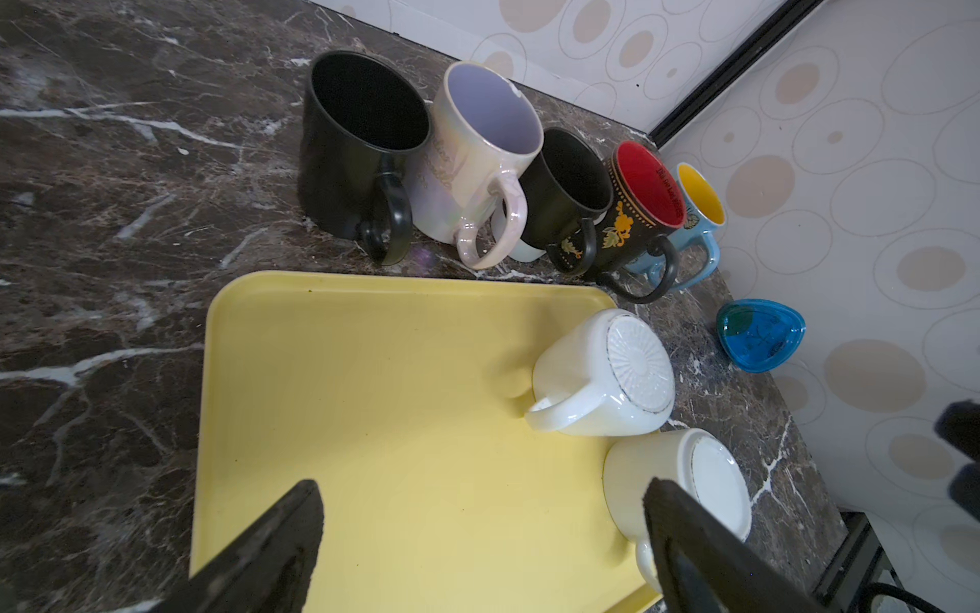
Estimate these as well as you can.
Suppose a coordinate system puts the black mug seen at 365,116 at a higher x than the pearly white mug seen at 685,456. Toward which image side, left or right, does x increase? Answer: Left.
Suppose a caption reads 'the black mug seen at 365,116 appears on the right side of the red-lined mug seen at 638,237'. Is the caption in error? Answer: Yes.
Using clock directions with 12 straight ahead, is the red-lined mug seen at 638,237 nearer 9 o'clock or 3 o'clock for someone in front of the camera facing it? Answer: 9 o'clock.
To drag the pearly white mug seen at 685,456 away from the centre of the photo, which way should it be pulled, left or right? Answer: Right.
